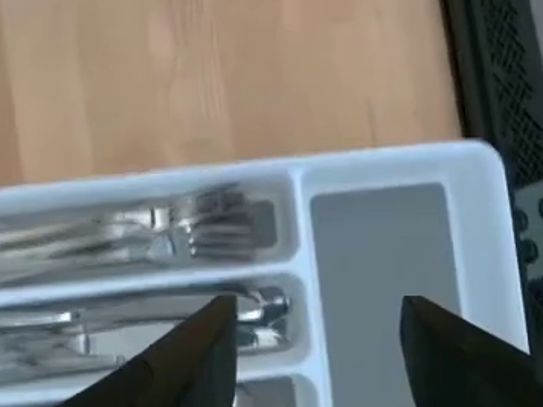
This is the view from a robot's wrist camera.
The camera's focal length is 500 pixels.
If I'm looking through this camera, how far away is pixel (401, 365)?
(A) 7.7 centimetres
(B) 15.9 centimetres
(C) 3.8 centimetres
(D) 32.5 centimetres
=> (D)
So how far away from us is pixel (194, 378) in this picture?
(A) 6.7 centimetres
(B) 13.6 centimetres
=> (A)
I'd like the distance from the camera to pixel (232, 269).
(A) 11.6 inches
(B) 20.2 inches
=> (A)
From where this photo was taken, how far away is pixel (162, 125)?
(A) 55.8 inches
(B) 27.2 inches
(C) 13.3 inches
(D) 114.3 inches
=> (C)
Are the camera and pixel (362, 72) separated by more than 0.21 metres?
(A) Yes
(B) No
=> (A)
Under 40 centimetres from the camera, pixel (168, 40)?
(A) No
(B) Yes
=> (B)
